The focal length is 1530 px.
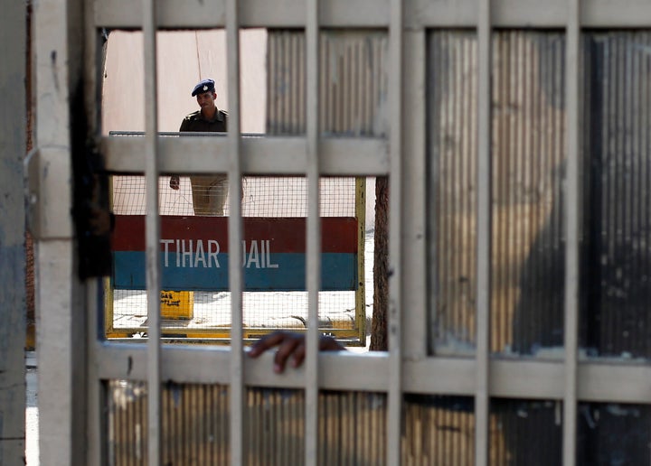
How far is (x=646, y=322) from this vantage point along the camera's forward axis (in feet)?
13.3

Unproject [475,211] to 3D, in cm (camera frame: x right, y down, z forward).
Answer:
(40, -6, 409)

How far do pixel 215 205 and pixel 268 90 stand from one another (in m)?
9.87

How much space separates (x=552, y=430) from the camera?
4.11m

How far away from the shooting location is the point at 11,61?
5.13 m

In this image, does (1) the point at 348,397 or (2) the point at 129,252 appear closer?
(1) the point at 348,397

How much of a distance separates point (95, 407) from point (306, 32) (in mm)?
1232

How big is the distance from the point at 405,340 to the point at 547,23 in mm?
924

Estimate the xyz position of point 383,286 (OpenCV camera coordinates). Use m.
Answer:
(0.39, 0.36, 10.30)

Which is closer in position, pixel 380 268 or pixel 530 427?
pixel 530 427

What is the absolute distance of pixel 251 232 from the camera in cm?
1263

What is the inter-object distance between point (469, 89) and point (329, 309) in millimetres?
9947

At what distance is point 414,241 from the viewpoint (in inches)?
161

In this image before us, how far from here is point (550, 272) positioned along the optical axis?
4.06m

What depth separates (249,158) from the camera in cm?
414

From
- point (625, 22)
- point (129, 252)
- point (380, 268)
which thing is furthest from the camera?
point (129, 252)

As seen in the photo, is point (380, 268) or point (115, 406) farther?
point (380, 268)

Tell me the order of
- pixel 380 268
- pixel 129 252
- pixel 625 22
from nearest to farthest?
pixel 625 22 → pixel 380 268 → pixel 129 252

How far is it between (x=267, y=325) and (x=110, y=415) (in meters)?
8.74

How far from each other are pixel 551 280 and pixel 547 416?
1.20ft

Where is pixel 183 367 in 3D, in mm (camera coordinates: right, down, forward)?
(-398, 375, 4285)

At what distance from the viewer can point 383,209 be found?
10.3m

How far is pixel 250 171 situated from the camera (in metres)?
4.13
